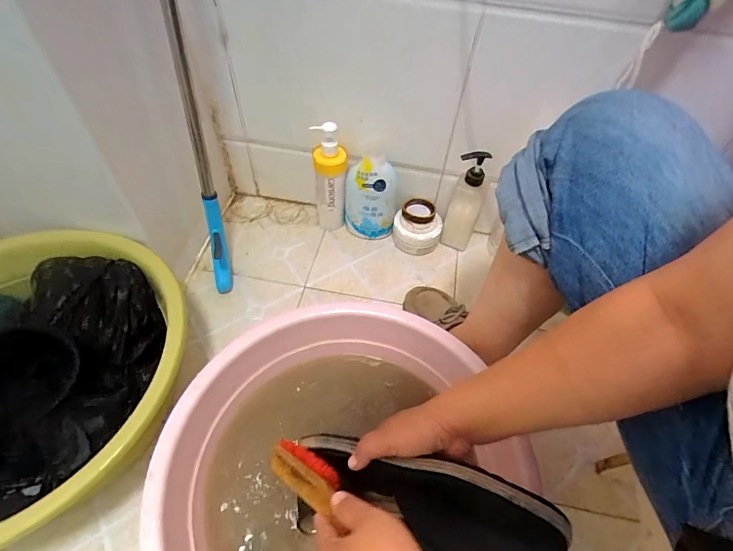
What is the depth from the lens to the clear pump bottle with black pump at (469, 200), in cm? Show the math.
Edge pixels: (479, 150), (454, 249)
Actual size across the view ≈ 20.3 cm
Apparent size = sqrt((479 - 454)^2 + (249 - 150)^2) = 102 px
Focal length ≈ 400 px
Depth = focal length * actual size / apparent size = 400 * 20.3 / 102 = 79.6 cm
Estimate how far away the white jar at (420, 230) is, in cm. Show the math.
Edge pixels: (417, 197), (417, 255)
Actual size across the view ≈ 12.4 cm
Apparent size = 255 - 197 = 58 px
Depth = focal length * actual size / apparent size = 400 * 12.4 / 58 = 85.5 cm
